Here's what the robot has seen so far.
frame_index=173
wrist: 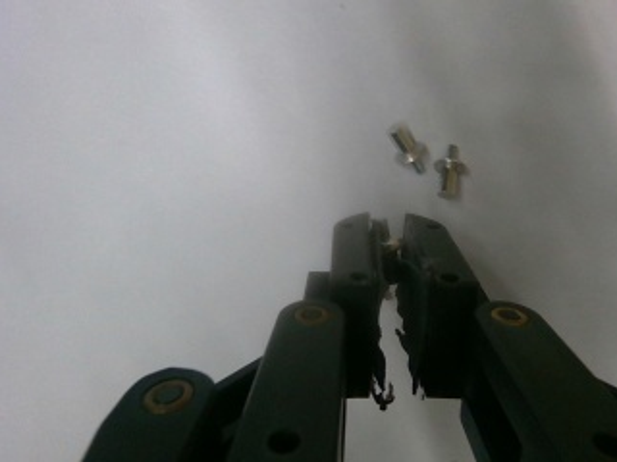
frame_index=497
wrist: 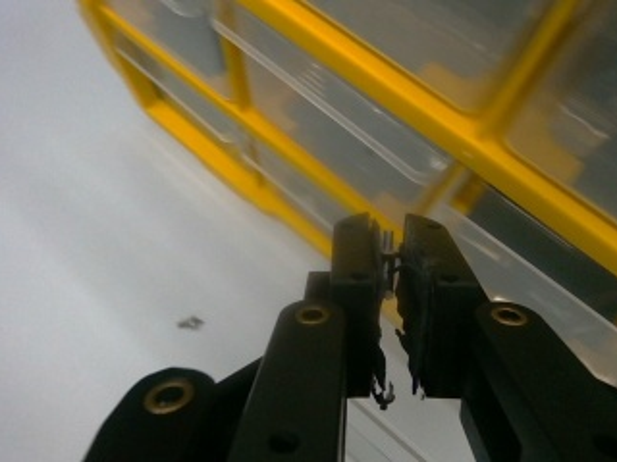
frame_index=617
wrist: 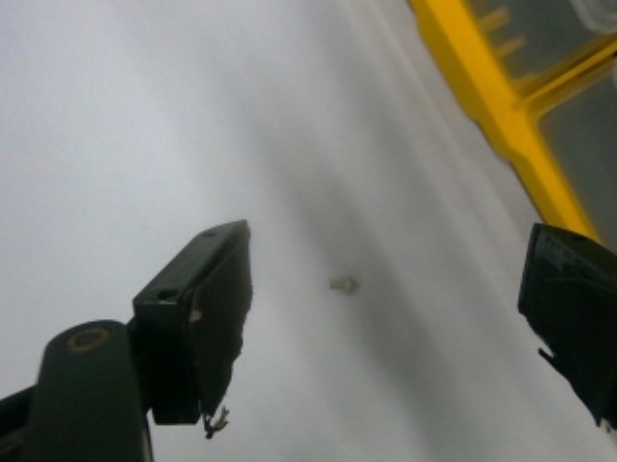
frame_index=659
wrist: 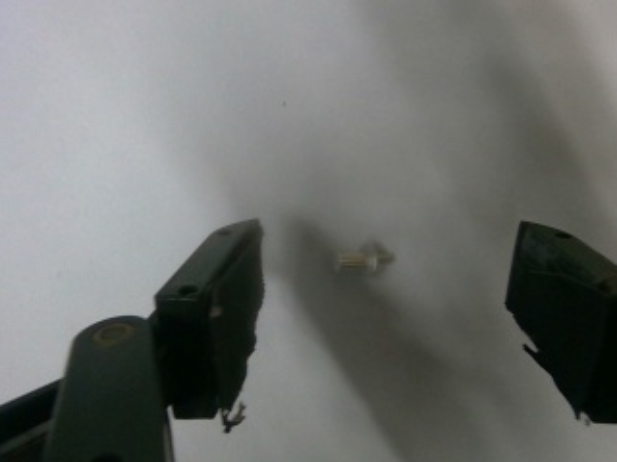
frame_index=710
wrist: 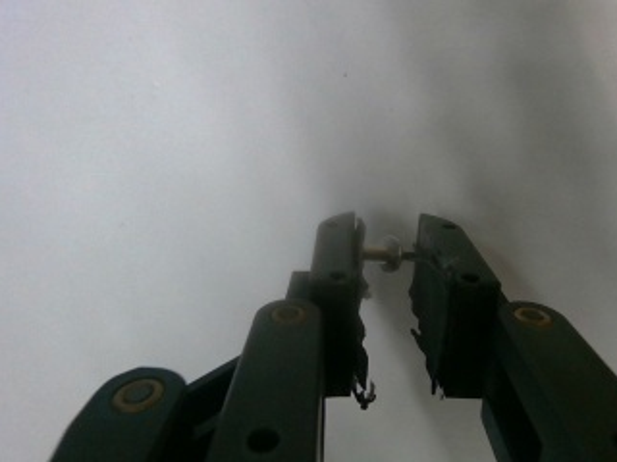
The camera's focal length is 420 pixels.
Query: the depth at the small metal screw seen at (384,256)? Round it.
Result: Around 10 cm.
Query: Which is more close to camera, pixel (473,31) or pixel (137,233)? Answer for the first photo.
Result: Pixel (473,31), it seems.
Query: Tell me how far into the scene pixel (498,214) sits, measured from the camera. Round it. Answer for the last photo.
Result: Close to 12 cm.
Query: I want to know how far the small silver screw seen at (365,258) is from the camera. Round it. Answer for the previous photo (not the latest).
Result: 12 cm, roughly.
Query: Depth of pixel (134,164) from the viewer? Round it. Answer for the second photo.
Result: It's about 37 cm away.
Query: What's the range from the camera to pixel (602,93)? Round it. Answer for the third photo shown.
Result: Its depth is about 14 cm.
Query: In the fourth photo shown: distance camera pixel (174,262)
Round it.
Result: Around 12 cm.
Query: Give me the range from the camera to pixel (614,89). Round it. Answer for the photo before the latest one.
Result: The camera is 11 cm from pixel (614,89).
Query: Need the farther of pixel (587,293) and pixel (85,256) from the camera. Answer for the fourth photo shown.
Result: Pixel (85,256) is farther.
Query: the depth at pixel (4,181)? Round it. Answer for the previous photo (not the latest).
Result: Roughly 12 cm from the viewpoint.
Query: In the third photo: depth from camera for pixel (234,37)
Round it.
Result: I'd estimate 21 cm.
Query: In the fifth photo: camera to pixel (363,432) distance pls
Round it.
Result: Roughly 14 cm.
